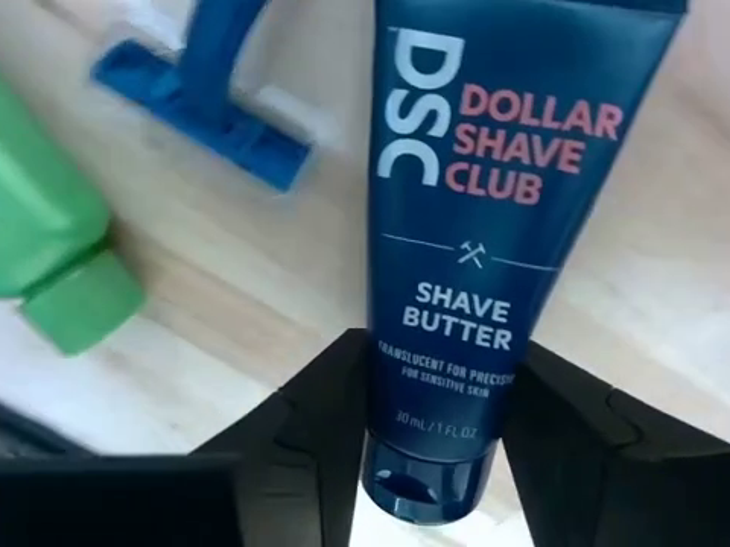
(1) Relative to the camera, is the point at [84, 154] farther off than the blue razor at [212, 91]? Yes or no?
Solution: yes
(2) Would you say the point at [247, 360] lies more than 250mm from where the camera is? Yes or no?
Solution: no
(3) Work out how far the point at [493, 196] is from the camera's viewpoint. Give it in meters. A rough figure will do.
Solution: The depth is 0.07m.
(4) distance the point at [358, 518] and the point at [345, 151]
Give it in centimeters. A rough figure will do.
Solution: Best guess: 12cm.
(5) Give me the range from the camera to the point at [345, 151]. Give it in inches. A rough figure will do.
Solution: Close to 4in.
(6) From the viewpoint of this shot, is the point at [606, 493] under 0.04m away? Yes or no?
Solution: no
